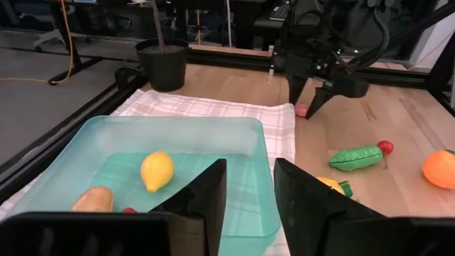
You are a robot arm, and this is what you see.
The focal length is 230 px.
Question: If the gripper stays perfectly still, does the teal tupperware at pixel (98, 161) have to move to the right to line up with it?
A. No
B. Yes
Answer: B

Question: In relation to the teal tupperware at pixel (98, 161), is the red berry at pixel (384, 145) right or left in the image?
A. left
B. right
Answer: B

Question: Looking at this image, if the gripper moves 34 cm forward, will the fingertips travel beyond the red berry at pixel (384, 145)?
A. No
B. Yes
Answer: B

